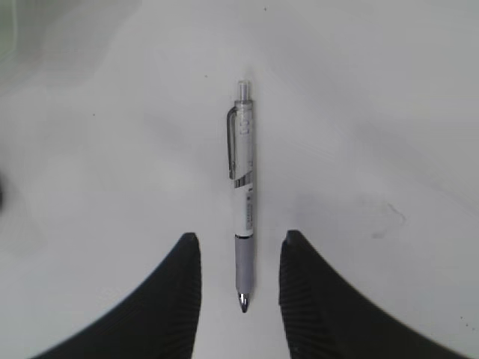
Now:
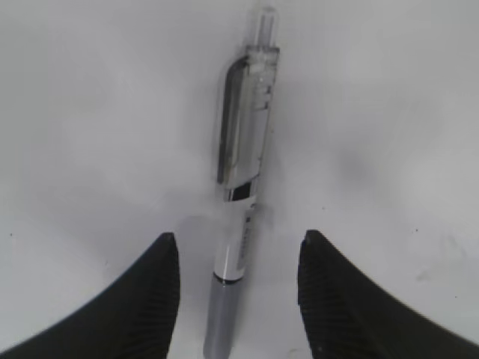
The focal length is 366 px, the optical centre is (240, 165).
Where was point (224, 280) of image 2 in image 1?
[240, 237]
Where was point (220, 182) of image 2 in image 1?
[231, 177]
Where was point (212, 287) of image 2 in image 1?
[235, 242]
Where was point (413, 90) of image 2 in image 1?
[338, 112]
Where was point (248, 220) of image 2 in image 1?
[248, 198]
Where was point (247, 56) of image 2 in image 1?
[235, 106]
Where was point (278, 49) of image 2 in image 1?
[251, 100]
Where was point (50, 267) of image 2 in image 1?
[146, 235]
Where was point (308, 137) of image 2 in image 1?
[280, 147]
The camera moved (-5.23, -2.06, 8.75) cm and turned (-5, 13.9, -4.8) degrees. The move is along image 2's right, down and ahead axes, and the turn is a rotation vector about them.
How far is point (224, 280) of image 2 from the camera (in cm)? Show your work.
Same point in image 1: (240, 237)
Lens distortion: small
Corrected for the turn = (240, 237) rotated by (5, -13.9, 4.8) degrees = (145, 202)
Disparity in x = 145 - 224 = -79 px
Pixels from centre = 145 - 240 = -95 px
Depth = (focal length · move right - pixels from centre · move ahead) / disparity = (366 · (-5.23) - (-95) · 8.75) / (-79) = (-1914.18 - (-831.25)) / (-79) = -1082.93 / (-79) = 13.7 cm
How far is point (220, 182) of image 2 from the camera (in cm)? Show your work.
Same point in image 1: (231, 177)
Lens distortion: small
Corrected for the turn = (231, 177) rotated by (5, -13.9, 4.8) degrees = (140, 140)
Disparity in x = 140 - 220 = -80 px
Pixels from centre = 140 - 240 = -100 px
Depth = (focal length · move right - pixels from centre · move ahead) / disparity = (366 · (-5.23) - (-100) · 8.75) / (-80) = (-1914.18 - (-875)) / (-80) = -1039.18 / (-80) = 13.0 cm
